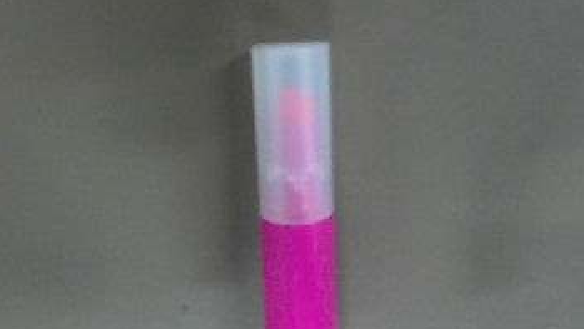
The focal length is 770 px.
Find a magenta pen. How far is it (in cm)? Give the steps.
Pixel: (291, 74)
Endpoints: (264, 285), (334, 283)
Apparent size = sqrt((334 - 264)^2 + (285 - 283)^2) = 70 px
Physical size ≈ 1.6 cm
Distance from the camera = focal length * physical size / apparent size = 770 * 1.6 / 70 = 17.6 cm
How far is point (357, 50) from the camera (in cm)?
17.4
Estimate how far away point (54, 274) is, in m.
0.186
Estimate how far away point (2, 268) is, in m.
0.186
